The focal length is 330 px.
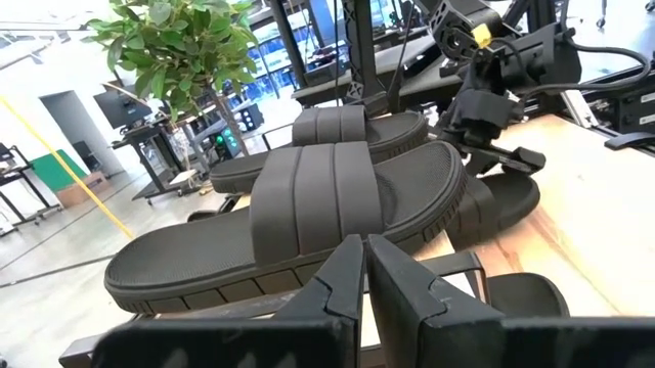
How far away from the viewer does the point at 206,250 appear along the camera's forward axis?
0.655 feet

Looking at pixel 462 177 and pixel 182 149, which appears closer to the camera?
pixel 462 177

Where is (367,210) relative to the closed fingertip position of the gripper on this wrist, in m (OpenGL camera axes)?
(0.008, 0.008, -0.051)

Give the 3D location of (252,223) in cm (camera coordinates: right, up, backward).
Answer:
(-3.8, -1.8, -16.2)

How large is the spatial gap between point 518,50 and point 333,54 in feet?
2.59

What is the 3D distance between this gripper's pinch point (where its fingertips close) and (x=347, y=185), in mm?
61

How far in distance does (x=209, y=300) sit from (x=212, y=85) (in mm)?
420

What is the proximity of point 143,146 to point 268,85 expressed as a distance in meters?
1.62

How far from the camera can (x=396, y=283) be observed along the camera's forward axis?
0.238 ft

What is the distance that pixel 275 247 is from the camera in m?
0.16

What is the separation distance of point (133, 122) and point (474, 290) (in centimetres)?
422.4

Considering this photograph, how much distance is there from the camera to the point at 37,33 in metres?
4.11

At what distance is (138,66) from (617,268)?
0.59 m

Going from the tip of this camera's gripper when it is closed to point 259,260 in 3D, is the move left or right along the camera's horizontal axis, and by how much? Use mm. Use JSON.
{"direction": "left", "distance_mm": 46}

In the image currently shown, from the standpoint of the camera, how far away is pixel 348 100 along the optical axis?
27.01 inches

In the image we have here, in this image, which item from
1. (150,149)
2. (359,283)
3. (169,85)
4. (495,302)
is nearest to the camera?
(359,283)

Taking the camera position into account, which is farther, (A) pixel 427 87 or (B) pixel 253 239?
(A) pixel 427 87

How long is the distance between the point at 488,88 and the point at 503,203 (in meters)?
0.14

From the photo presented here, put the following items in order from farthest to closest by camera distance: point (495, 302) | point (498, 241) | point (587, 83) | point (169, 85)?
point (587, 83)
point (169, 85)
point (498, 241)
point (495, 302)

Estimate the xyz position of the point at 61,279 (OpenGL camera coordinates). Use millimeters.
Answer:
(-2291, -788, -2801)

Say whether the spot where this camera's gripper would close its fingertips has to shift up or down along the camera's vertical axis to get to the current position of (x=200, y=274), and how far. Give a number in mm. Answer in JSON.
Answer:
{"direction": "down", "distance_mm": 29}

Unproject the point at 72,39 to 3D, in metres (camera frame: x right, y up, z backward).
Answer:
(-3.346, 1.923, -4.254)

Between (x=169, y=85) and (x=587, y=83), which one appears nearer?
(x=169, y=85)

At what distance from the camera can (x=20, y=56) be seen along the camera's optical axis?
13.592 ft

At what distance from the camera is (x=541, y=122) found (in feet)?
2.04

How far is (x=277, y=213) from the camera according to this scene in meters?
0.16

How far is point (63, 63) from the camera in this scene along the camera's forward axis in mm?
4311
